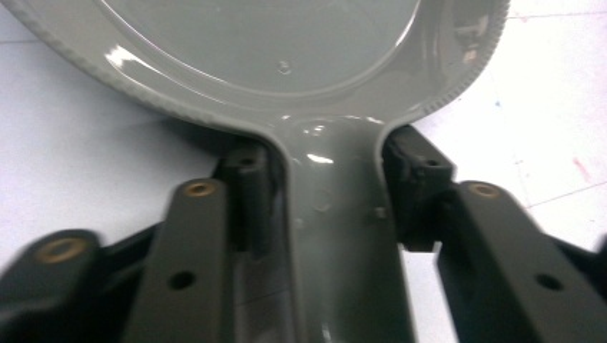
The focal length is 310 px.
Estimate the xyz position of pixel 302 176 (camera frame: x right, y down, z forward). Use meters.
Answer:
(0.000, 0.001, 0.094)

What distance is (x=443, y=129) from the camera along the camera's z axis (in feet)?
0.438

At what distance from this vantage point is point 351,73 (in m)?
0.124

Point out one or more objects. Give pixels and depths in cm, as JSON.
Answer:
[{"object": "pan", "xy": [287, 57], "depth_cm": 11.7}]

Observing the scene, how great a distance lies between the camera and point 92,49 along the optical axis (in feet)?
0.264

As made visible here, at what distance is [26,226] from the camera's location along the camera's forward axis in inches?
3.40

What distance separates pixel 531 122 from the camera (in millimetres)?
149

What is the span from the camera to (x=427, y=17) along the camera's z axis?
0.132 m

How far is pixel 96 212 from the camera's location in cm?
9.2

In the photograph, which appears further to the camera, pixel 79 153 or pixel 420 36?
pixel 420 36

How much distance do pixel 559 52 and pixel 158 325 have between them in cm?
21.2

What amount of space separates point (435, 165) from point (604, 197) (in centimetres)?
13.9

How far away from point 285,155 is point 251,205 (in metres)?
0.019

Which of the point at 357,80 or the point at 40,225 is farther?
the point at 357,80

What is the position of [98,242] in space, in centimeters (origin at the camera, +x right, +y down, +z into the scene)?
(-4.1, 1.4, 6.1)

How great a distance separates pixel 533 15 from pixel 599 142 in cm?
7.5

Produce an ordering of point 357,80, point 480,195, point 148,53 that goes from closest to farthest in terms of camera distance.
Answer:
point 480,195, point 148,53, point 357,80

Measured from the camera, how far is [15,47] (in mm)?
91
